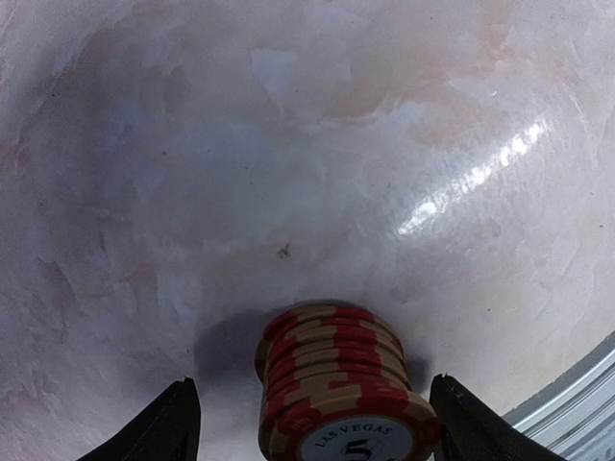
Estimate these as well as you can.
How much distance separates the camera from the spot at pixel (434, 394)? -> 9.0cm
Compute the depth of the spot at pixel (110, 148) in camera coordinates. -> 8.0cm
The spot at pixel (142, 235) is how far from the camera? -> 8.8cm
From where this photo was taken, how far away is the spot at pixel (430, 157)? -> 8.0cm
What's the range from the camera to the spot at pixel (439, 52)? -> 7.2cm
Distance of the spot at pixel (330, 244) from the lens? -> 8.7cm
